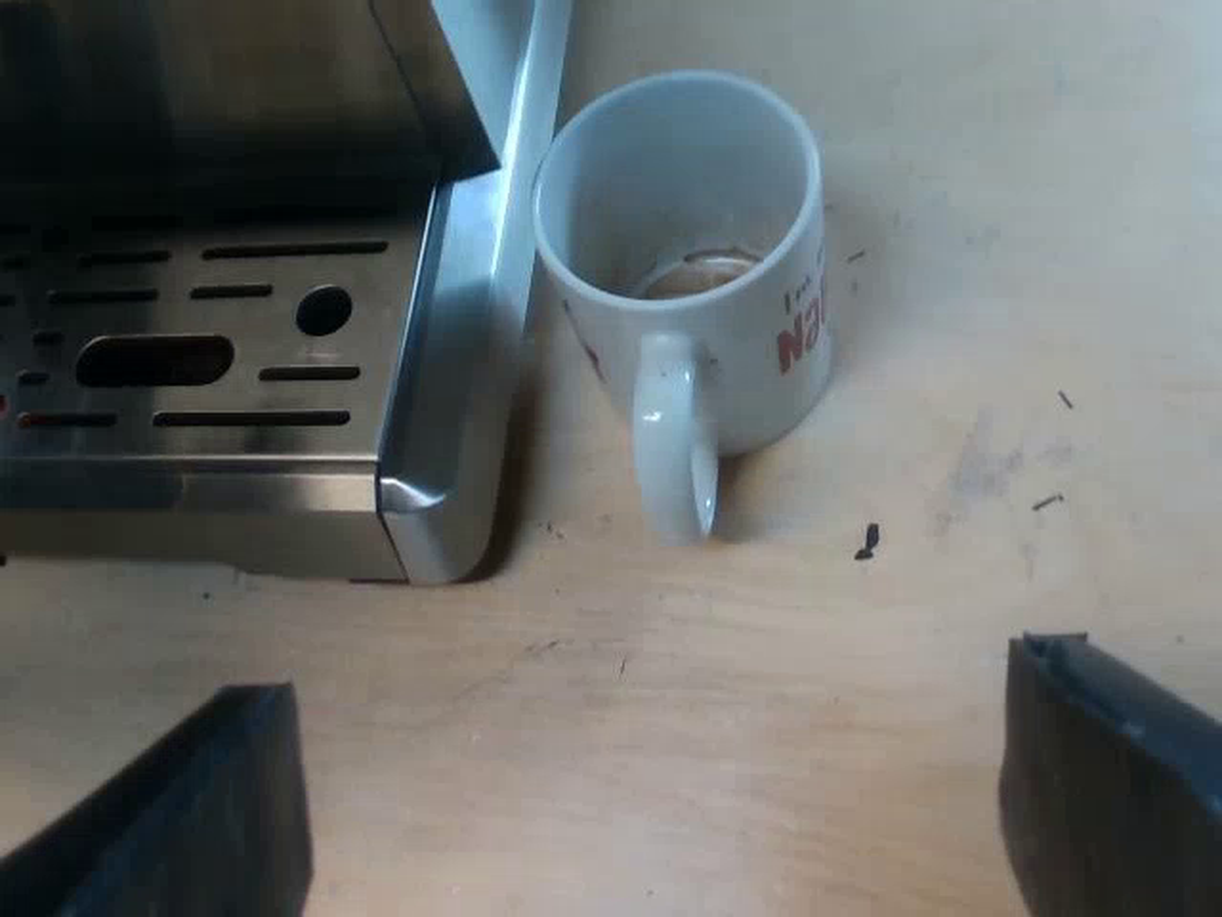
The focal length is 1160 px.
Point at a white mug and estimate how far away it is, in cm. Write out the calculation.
Position in the image: (690, 161)
Edge pixels: (629, 84), (777, 436)
Span in the image = sqrt((777 - 629)^2 + (436 - 84)^2) = 382 px
Actual span: about 11.9 cm
Distance = focal length * actual span / span in the image = 1160 * 11.9 / 382 = 36.1 cm
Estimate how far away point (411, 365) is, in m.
0.36
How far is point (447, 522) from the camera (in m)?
0.35
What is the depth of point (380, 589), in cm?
39.3
